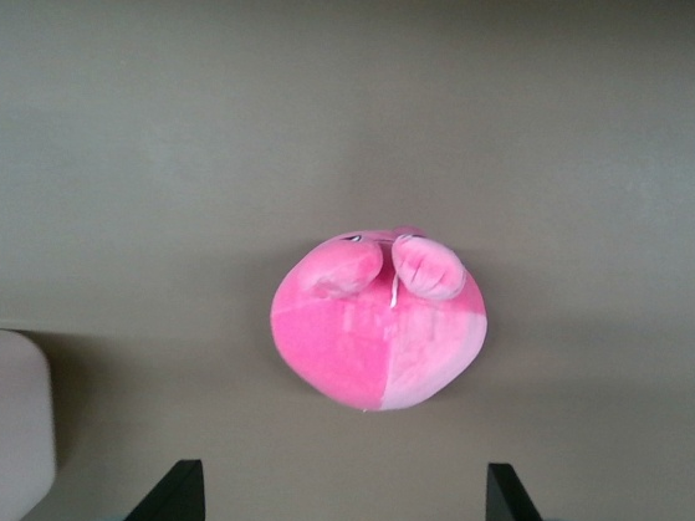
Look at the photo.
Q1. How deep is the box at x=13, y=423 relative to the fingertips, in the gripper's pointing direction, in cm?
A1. 26.5 cm

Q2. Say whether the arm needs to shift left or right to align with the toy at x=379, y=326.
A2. Right

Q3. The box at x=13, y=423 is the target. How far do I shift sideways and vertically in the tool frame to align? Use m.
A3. Left: 0.323 m; down: 0.083 m

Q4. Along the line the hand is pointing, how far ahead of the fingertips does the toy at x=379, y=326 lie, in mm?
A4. 200 mm

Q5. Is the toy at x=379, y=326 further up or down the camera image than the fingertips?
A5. Up

